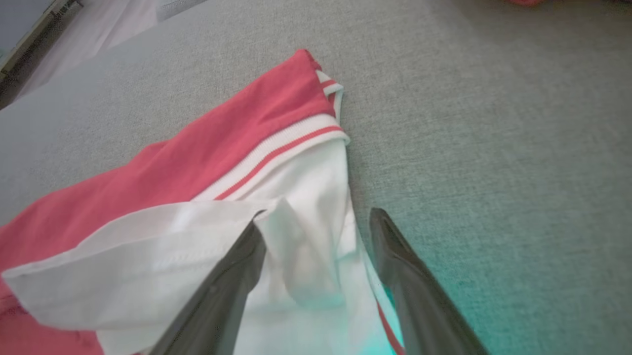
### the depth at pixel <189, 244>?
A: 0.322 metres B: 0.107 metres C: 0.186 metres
B

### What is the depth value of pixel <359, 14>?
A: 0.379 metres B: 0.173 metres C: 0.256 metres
B

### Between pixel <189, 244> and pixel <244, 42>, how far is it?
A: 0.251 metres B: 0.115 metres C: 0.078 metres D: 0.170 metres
D

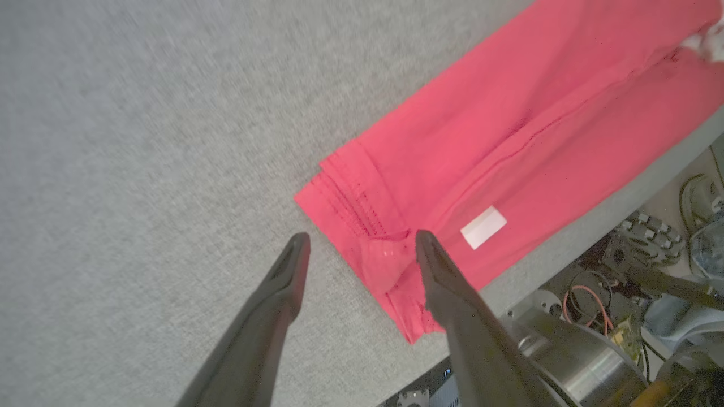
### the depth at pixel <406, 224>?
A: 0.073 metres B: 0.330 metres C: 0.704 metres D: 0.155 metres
D

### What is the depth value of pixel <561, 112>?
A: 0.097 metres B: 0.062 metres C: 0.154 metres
C

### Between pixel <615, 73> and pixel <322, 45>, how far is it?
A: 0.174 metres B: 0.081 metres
A

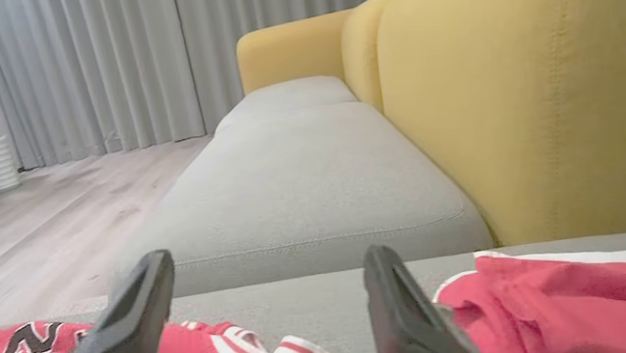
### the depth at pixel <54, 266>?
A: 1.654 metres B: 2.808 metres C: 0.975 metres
A

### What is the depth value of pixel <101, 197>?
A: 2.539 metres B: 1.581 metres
A

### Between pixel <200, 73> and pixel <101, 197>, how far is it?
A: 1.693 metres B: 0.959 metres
A

